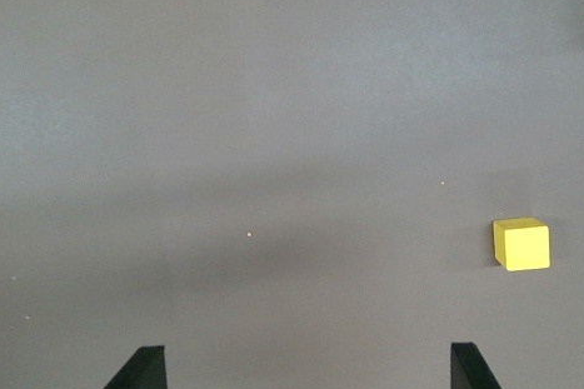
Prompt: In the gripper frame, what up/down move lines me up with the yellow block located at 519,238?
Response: 54 mm down.

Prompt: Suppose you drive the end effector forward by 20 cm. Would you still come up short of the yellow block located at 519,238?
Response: Yes.

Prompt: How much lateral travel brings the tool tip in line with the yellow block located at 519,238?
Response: 218 mm right.

